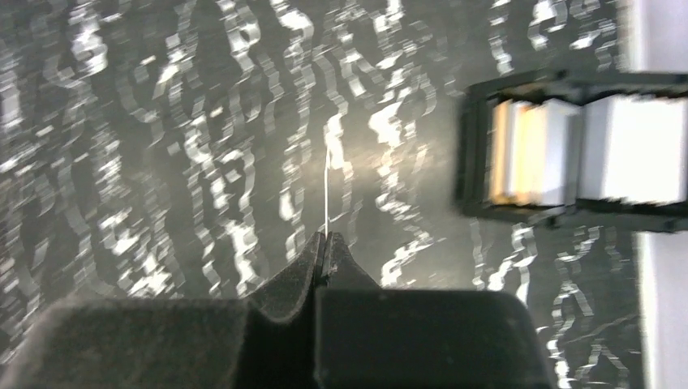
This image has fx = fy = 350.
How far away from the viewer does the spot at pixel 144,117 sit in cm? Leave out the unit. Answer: 36.5
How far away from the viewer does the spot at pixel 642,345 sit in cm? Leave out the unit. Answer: 35.1
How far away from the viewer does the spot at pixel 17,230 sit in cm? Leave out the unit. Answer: 37.8
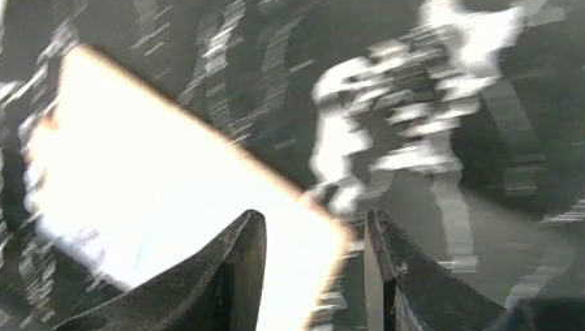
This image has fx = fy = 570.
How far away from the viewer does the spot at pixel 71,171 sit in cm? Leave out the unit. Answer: 28.7
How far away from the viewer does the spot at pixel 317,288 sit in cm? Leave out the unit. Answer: 24.0
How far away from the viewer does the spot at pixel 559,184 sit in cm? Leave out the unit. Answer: 18.4
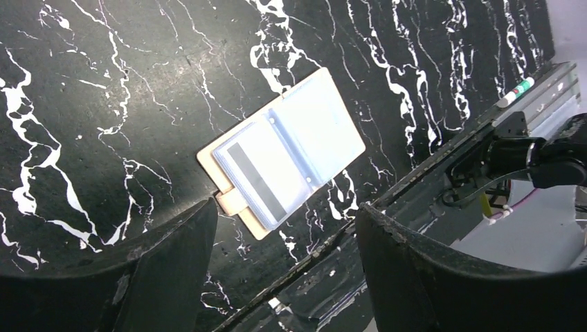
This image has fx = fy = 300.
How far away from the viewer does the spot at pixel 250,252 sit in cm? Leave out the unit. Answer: 29.4
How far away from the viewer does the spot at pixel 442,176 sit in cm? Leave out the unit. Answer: 41.7
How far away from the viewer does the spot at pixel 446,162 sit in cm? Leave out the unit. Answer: 41.7
